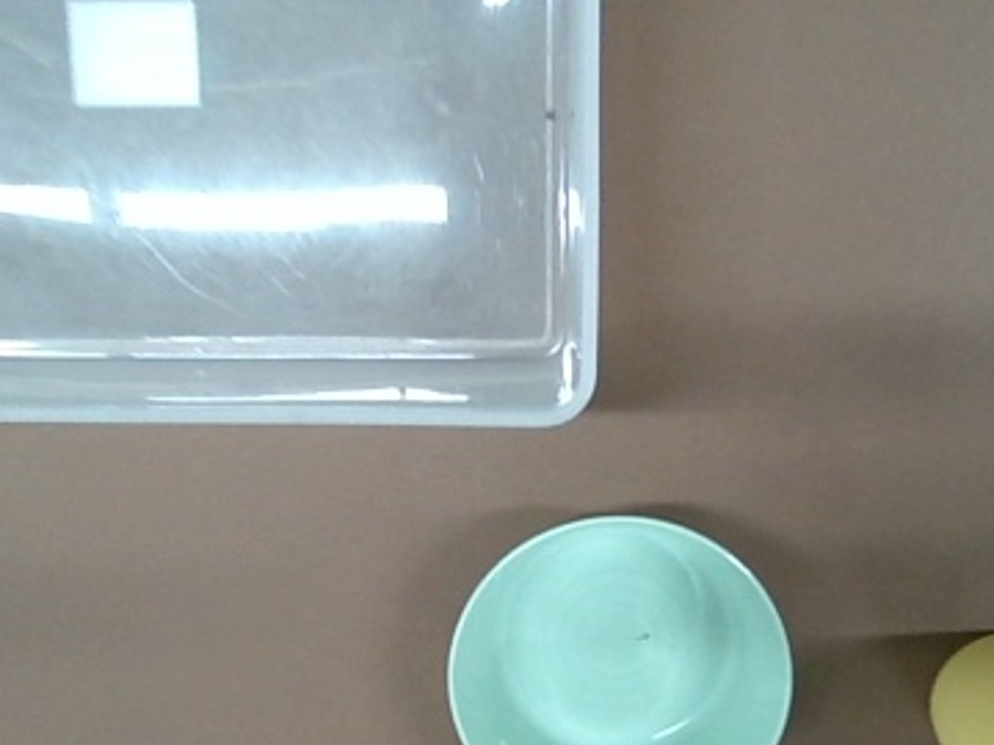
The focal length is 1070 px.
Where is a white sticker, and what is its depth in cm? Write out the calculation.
Position in the image: (136, 48)
Opposite edges: (70, 52), (197, 52)
Size in pixels = 197 - 70 = 127 px
Real size ≈ 4.6 cm
Depth = focal length · real size / size in pixels = 1070 · 4.6 / 127 = 38.8 cm
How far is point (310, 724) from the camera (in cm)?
42.7
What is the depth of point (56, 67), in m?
0.379
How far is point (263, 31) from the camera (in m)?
0.376
